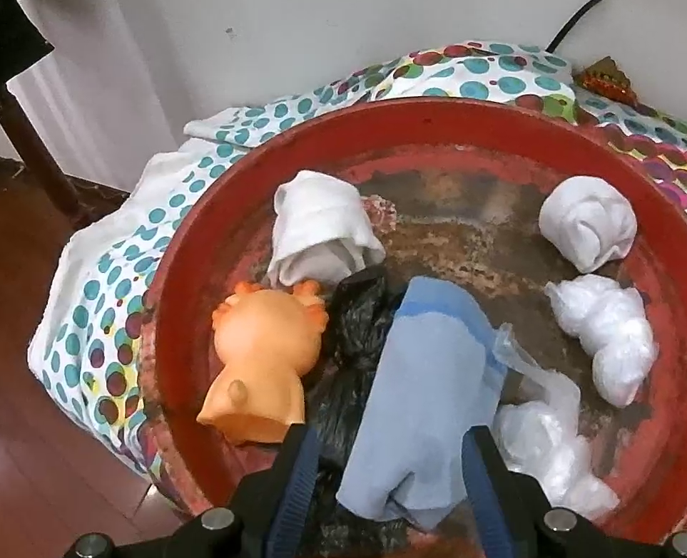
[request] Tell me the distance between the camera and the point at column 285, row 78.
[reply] About 0.588m.
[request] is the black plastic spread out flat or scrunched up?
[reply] it's scrunched up.
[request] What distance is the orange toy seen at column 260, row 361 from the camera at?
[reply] About 0.184m.
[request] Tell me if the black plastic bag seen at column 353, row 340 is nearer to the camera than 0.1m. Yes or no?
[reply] No.
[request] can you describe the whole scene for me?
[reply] a worn round red tray sits on a polka dot cloth near a pale wall, with an orange toy, a blue cloth item, white cloths and some black and clear plastic on it. two dark gripper fingers reach in from the bottom edge. there's a reddish-brown floor off to the left.
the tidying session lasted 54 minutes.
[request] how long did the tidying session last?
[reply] it lasted 54 minutes.
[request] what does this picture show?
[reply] it shows a gripper over a round red tray holding an orange toy, some cloth items and crumpled plastic.
